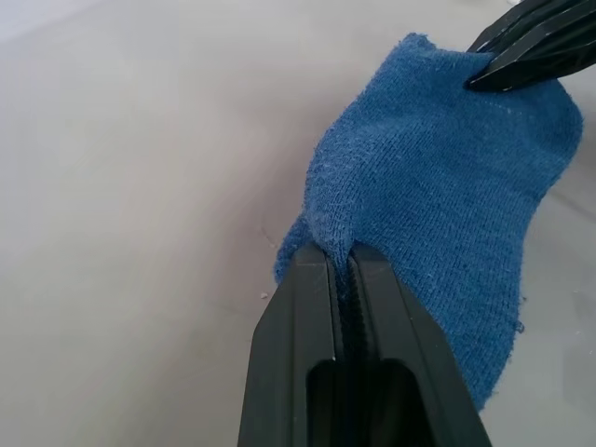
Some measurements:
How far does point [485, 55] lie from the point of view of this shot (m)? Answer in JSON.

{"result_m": 0.149}

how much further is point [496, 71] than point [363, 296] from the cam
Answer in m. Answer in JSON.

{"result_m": 0.076}

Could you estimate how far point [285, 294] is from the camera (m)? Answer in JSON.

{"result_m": 0.071}

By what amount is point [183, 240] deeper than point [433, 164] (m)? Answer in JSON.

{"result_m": 0.022}

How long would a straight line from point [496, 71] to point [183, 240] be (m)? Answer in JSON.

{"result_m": 0.143}

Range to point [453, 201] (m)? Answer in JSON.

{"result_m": 0.121}

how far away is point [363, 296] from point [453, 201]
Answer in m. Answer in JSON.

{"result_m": 0.068}

